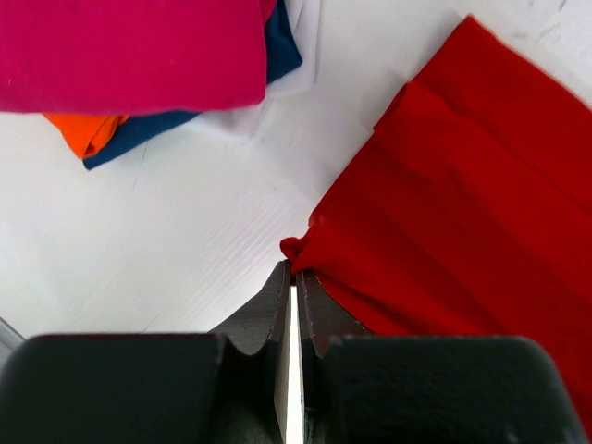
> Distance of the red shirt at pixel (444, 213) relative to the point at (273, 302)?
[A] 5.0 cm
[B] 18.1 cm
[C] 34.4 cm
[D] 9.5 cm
B
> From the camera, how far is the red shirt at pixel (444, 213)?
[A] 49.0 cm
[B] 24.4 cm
B
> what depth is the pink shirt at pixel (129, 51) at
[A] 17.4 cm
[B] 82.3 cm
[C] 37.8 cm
A
